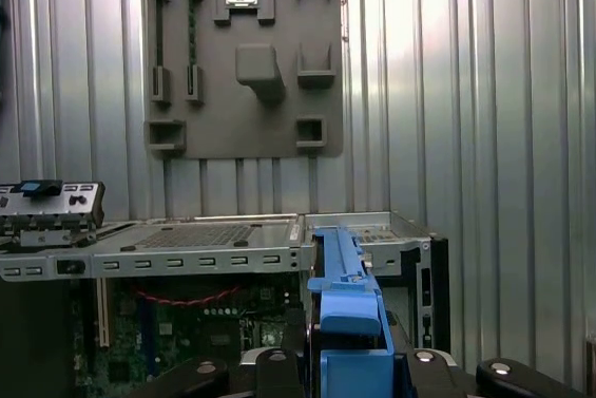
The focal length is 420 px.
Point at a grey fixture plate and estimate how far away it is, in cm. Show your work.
Position in the image: (220, 117)
Endpoints: (149, 56), (341, 51)
Apparent size = √((341 − 149)² + (56 − 51)²) = 192 px
Real size ≈ 20.2 cm
Distance = focal length × real size ÷ apparent size = 420 × 20.2 ÷ 192 = 44.2 cm
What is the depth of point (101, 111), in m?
0.454
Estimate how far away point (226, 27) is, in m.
0.442
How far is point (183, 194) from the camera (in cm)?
45.4
